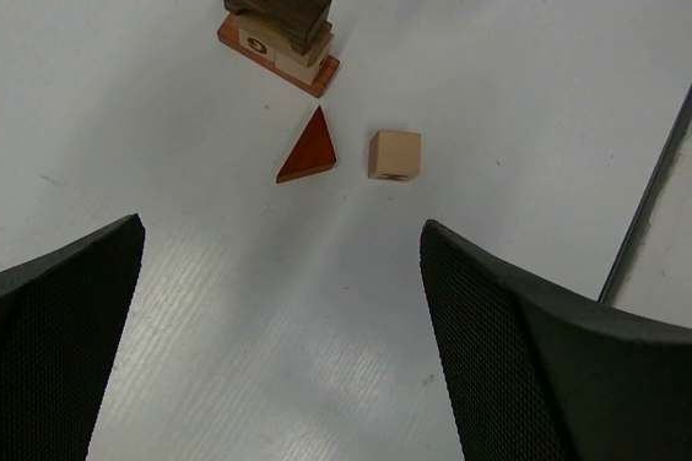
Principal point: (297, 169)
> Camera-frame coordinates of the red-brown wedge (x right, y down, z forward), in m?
0.009, -0.014, 0.323
